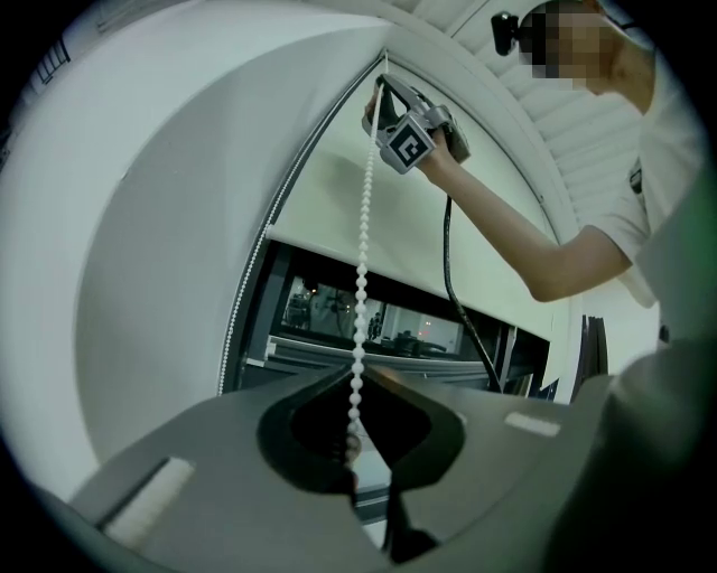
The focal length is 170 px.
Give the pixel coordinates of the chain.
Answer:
(363,245)

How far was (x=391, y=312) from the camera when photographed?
381 mm

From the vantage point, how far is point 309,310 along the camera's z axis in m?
0.319

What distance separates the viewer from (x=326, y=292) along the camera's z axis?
0.334 metres

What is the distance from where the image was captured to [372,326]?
36.0 centimetres

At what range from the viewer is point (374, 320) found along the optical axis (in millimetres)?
364

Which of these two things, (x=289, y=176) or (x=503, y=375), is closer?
(x=289, y=176)

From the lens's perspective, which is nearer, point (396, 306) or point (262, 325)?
point (262, 325)

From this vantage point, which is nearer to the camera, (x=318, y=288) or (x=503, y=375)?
(x=318, y=288)

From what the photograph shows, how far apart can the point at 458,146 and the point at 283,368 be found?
50.2 centimetres

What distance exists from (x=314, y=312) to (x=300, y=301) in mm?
34

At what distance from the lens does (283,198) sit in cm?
27.9

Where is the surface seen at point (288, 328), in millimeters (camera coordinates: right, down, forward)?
(-130, 80, 298)

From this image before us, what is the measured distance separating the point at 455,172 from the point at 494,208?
78 mm

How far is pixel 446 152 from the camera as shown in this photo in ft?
0.676

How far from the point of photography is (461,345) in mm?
455

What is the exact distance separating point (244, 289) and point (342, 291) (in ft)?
0.597

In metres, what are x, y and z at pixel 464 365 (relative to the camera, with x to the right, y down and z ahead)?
(0.324, 0.244, 0.437)
